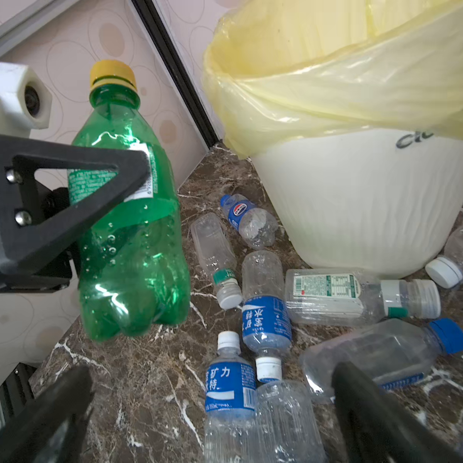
1. Which way should the camera pan to push the yellow bag near <343, 72> out of the frame as quickly as possible: right or left?
(a) left (b) right
(a) left
2. Sliding the green bottle near <130, 224> straight sideways out of the frame, which way is the shorter trip, left or right?
(a) left (b) right
(a) left
3. The yellow bag near <343, 72> lands on which side, right or left, if the image is flipped side-to-side?
(a) left (b) right
(a) left
